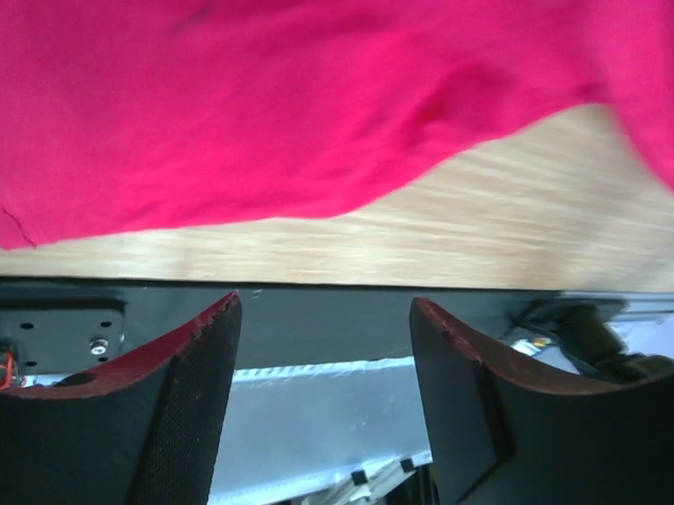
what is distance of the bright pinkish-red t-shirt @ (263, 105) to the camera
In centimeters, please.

approx. 19.1 cm

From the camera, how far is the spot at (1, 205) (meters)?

approx. 0.185 m

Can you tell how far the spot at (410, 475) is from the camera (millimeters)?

approx. 815 mm

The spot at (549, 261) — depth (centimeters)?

approx. 40.6 cm

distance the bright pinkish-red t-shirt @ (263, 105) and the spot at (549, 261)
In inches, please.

approx. 13.1 in

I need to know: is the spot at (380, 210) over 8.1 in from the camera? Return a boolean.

true

